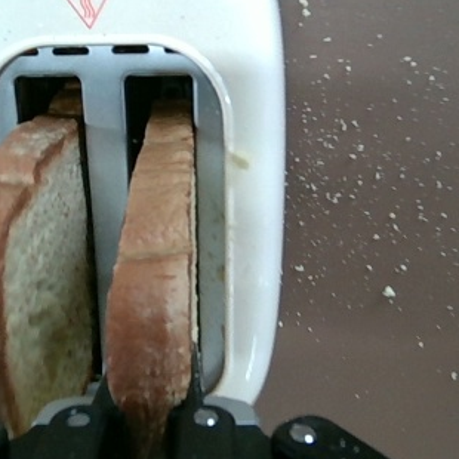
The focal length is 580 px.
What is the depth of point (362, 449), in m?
0.11
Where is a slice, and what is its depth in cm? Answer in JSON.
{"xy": [151, 298], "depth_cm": 12.1}
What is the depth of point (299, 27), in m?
0.35
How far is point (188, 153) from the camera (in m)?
0.18
